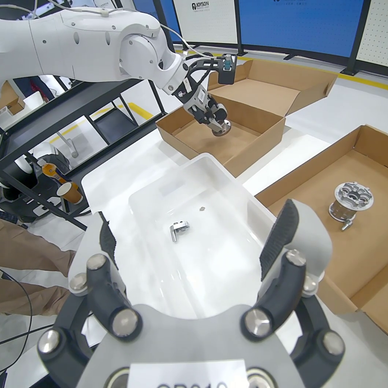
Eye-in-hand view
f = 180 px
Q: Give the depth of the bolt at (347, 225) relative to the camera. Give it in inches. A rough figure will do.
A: Approximately 12 inches.
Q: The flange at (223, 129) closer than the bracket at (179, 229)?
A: No.
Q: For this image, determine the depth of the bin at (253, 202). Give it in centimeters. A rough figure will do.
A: About 28 centimeters.
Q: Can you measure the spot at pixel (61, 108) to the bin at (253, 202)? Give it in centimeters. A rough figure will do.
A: Just about 97 centimeters.
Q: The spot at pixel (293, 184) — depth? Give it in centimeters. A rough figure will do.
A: The spot at pixel (293, 184) sits about 36 centimeters away.
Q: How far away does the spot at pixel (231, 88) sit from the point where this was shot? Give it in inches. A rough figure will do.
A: The depth is 23 inches.
